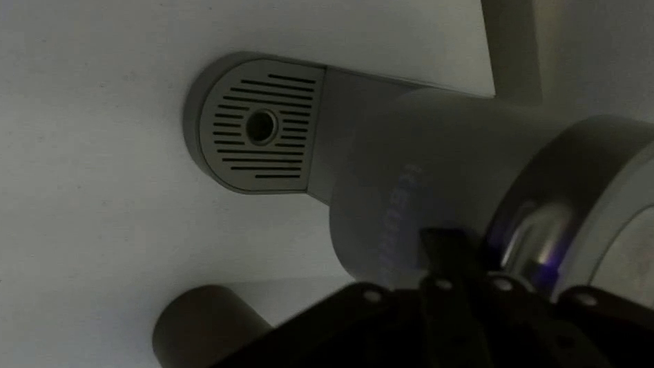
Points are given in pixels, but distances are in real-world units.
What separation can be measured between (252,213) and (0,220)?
0.18 m

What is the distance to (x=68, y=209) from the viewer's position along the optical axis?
14.22 inches

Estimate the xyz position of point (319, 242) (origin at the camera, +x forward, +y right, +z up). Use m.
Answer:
(0.504, -0.007, -0.058)

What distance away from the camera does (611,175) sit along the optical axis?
0.532ft

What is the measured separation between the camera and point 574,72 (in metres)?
0.71

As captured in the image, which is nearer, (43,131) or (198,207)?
(43,131)

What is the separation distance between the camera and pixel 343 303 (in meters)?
0.12

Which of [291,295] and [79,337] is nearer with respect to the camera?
[79,337]

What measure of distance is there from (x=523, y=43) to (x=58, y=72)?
627mm

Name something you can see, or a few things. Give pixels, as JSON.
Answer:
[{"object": "pale round disc", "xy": [635, 252]}]

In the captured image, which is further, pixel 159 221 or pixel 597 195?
pixel 159 221

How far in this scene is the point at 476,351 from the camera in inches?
3.60

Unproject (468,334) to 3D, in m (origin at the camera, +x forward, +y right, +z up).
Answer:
(0.096, 0.028, -0.029)

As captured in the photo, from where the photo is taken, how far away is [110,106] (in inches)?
14.07

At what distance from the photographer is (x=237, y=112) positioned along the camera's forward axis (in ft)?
1.26

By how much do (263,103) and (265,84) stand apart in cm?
1.4

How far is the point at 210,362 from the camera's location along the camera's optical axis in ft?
1.19

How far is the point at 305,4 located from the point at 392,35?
99 mm
